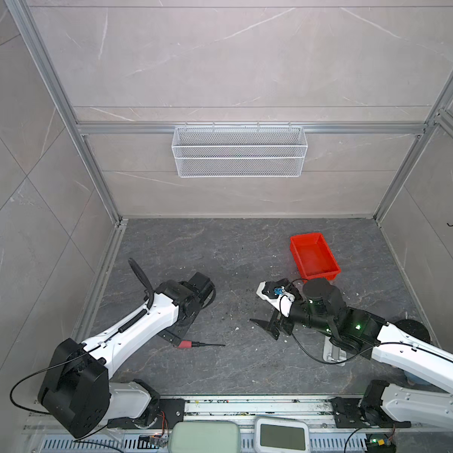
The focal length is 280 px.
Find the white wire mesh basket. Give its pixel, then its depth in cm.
(273, 152), 91.3 cm
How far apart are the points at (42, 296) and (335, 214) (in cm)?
117.0
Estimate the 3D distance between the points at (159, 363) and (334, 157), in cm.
94.7
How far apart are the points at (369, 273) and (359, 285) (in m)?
0.078
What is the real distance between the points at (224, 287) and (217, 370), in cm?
28.8
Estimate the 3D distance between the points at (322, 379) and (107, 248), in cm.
97.6
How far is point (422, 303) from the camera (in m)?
1.021
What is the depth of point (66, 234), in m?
0.920
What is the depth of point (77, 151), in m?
0.975
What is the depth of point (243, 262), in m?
1.083
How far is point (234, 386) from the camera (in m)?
0.800
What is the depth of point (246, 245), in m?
1.138
